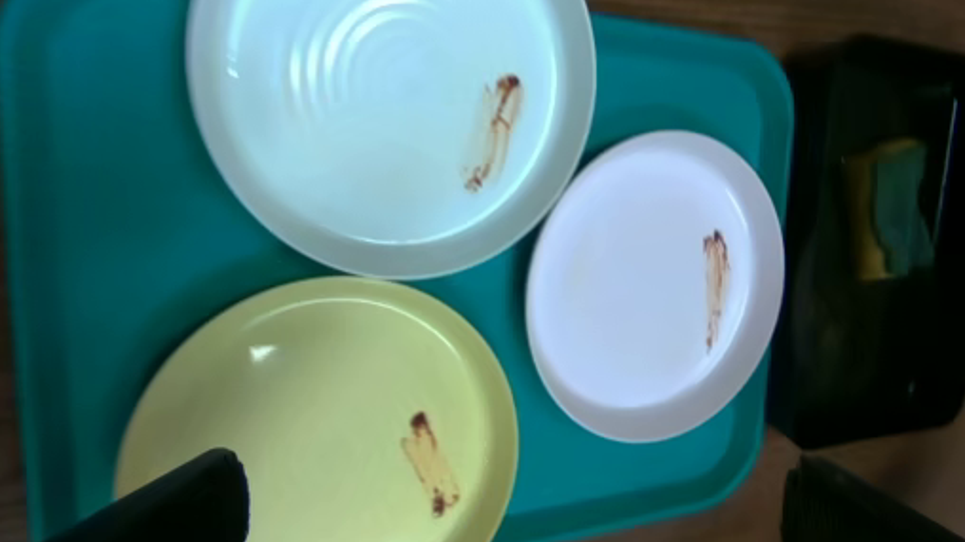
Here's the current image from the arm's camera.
measured fingertip distance to the tray seen at (67, 206) (cm) = 25
remaining gripper advance to the yellow plate seen at (314, 434) (cm) = 17
the yellow plate seen at (314, 434) lateral offset from the fingertips (cm) = left by 10
